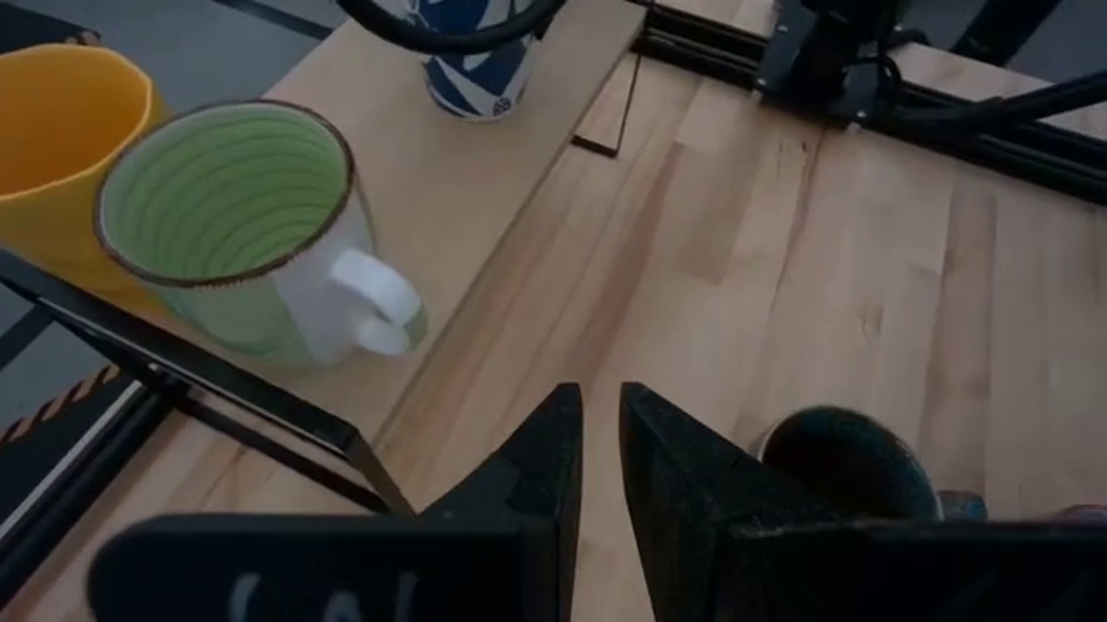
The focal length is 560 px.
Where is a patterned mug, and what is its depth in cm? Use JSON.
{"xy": [232, 222], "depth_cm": 23.3}
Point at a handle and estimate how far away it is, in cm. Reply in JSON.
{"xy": [364, 273], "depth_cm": 20.3}
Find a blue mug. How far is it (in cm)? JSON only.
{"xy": [478, 80], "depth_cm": 33.4}
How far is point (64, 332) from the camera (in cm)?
134.5
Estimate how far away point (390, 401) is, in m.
0.27
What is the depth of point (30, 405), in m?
1.26
